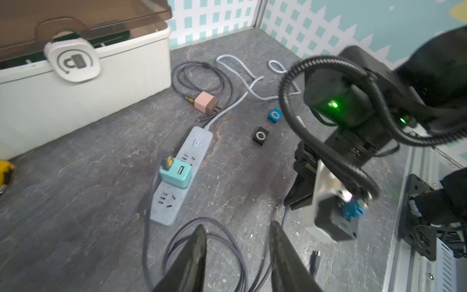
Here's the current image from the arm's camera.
[request] If a background remover erased everything farther away than the nearer of the teal USB charger block @ [176, 174] and the pink-and-brown wall charger @ [205, 102], would the teal USB charger block @ [176, 174] survive?
[reply] Yes.
[request] If this were one lens of a stereo pair, which would show the smaller disparity between left and right images: the teal USB charger block @ [176, 174] or the pink-and-brown wall charger @ [205, 102]?
[reply] The pink-and-brown wall charger.
